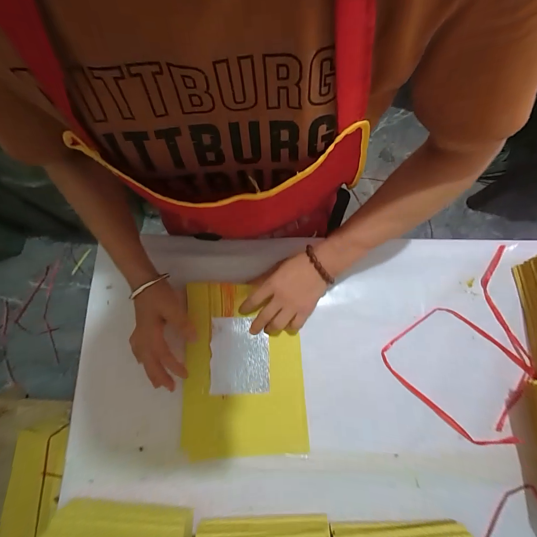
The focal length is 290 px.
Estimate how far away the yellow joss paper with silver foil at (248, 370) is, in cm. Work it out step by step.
Endpoints: (244, 284), (244, 456)
Actual size ≈ 24.1 cm
Size in the image = 456 - 284 = 172 px
Distance from the camera = focal length × actual size / size in the image = 290 × 24.1 / 172 = 40.6 cm
